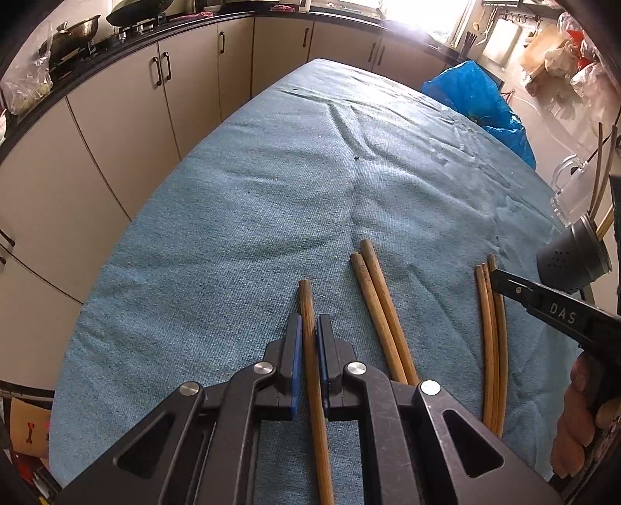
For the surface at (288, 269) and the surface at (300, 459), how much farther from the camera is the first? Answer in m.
approx. 0.050m
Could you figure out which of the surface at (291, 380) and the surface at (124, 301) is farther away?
the surface at (124, 301)
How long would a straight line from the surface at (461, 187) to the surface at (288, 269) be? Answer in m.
approx. 0.219m
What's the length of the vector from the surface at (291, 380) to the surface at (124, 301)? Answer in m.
approx. 0.113m
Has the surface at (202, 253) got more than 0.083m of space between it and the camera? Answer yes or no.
yes
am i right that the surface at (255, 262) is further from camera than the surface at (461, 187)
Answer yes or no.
no
